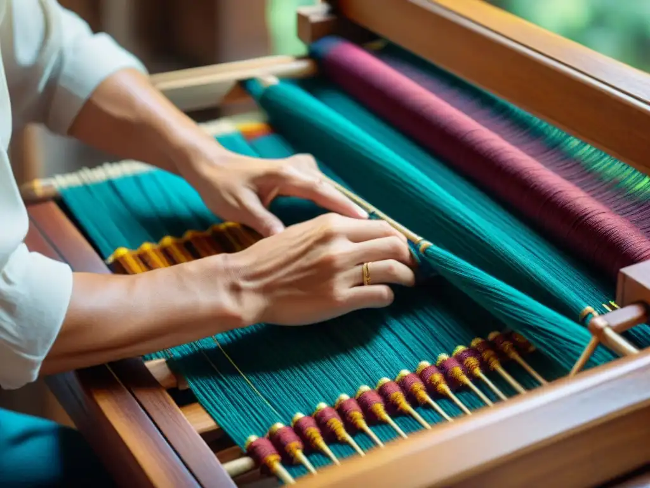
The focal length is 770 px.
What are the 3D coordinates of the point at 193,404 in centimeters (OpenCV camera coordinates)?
(-14, 17, 80)

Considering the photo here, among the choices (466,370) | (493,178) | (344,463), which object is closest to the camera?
(344,463)

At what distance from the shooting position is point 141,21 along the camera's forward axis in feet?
7.92

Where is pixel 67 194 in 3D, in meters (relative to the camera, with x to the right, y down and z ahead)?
(-0.37, -0.07, 1.12)

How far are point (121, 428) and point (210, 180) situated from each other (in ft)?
1.34

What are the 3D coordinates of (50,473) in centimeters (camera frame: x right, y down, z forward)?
(-34, 29, 97)

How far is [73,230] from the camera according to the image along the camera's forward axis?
104 centimetres

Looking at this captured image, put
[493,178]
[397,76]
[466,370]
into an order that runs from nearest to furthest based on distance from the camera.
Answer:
[466,370] → [493,178] → [397,76]

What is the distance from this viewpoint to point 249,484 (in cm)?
79

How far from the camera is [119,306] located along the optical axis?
78 cm

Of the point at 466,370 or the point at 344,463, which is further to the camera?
the point at 466,370

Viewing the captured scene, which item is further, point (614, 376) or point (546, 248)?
point (546, 248)

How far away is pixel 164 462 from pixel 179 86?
757 mm

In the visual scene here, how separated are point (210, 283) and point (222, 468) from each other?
217 mm

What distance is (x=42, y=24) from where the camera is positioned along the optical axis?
3.51ft

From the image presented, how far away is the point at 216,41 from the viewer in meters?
2.44

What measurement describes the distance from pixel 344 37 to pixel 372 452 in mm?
1022

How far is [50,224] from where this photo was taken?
41.3 inches

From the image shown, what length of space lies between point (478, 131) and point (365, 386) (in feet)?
1.46

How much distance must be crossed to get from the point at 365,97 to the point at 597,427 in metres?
0.79

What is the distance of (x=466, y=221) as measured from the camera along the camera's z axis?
915 mm

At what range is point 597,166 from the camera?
1.01m

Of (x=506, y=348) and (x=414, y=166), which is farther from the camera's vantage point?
(x=414, y=166)
